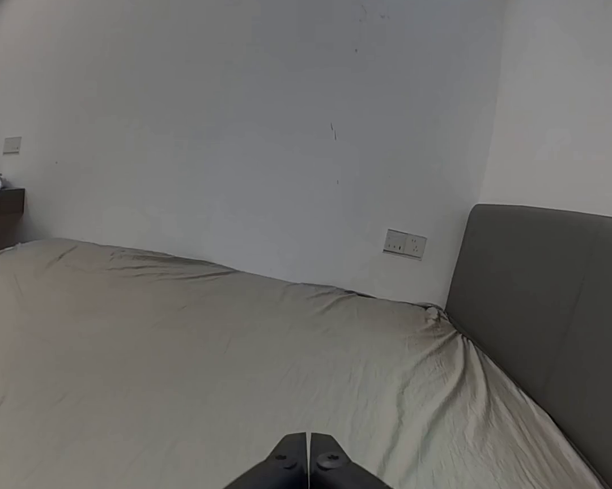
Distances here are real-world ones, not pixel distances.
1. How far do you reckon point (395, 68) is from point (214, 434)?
1.43 meters
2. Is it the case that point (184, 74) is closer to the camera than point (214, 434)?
no
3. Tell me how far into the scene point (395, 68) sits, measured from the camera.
1.23 meters
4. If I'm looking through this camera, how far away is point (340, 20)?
1.21 meters
